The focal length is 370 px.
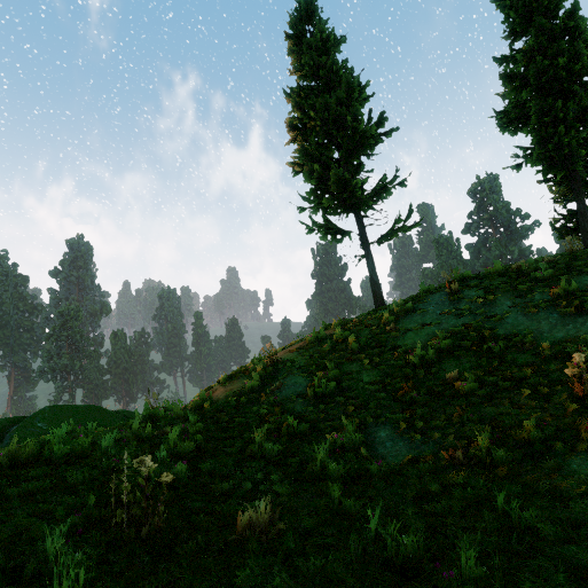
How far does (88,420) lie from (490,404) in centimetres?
1154

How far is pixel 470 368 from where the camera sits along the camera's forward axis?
26.0 ft

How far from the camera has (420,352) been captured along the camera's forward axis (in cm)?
868

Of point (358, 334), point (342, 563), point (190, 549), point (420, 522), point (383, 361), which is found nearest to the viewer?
point (342, 563)

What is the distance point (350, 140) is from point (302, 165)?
239 centimetres

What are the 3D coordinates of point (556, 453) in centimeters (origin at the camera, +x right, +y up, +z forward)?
(323, -197, 445)

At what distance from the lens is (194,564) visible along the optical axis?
2.73 m

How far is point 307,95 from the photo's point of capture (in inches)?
698

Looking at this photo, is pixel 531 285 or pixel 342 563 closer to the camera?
pixel 342 563

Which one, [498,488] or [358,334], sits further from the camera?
[358,334]

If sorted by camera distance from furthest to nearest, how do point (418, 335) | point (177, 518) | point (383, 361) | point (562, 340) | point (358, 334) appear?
point (358, 334) > point (418, 335) > point (383, 361) > point (562, 340) > point (177, 518)

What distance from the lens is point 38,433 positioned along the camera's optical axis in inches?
404

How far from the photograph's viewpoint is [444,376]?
315 inches

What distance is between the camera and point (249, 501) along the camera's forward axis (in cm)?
416

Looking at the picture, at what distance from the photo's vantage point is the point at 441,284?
1397cm

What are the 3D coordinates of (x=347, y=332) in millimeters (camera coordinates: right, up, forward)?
(1682, -1252, 11435)

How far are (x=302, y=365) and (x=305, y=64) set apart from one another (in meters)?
14.2

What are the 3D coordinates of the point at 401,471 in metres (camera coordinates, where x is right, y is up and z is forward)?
(1.43, -2.37, 4.77)

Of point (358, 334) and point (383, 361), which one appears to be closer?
point (383, 361)

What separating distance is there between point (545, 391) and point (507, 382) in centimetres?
76

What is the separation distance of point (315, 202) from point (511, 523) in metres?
15.1

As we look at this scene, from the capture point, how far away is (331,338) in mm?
12203

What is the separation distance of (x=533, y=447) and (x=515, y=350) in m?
3.85
